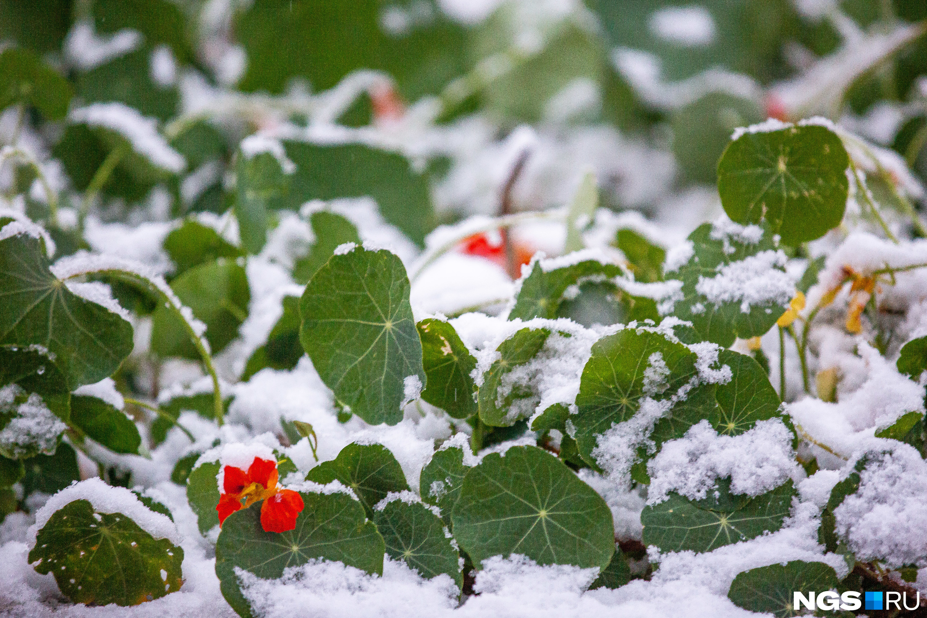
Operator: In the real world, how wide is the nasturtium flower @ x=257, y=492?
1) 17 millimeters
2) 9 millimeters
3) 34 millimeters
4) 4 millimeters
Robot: 3) 34 millimeters
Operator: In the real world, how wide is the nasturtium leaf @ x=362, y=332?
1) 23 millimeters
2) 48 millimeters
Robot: 2) 48 millimeters
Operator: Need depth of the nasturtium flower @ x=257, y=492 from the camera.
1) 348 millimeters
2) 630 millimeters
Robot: 1) 348 millimeters
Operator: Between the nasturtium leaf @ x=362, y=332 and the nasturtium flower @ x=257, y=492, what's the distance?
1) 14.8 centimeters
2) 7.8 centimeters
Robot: 2) 7.8 centimeters
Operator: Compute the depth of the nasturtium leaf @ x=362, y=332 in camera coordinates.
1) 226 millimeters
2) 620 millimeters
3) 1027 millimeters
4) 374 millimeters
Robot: 4) 374 millimeters
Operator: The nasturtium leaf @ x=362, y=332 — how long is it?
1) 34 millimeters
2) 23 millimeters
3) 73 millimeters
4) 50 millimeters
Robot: 3) 73 millimeters
